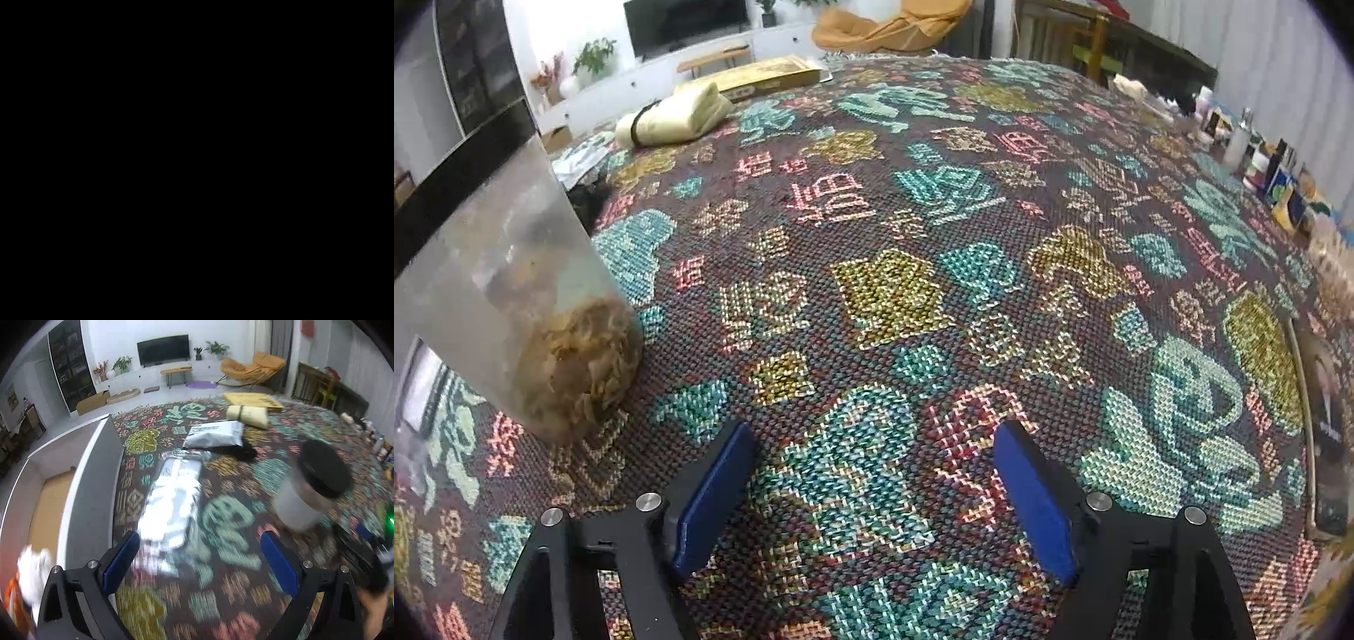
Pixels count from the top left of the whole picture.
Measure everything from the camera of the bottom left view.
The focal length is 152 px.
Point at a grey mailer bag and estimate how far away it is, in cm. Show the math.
Position in the image: (214, 434)
Opposite edges: (186, 435), (243, 432)
Size in pixels = √((243 - 186)² + (435 - 432)²) = 57 px
Physical size ≈ 12.6 cm
Distance = focal length × physical size / size in pixels = 152 × 12.6 / 57 = 33.6 cm
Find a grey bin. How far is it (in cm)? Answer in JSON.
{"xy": [83, 492], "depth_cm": 17.0}
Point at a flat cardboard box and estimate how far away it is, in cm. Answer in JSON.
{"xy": [250, 398], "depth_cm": 44.7}
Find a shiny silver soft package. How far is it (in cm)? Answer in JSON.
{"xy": [172, 502], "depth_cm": 26.2}
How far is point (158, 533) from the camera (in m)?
0.232
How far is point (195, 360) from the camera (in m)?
1.927
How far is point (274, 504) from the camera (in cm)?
22.8
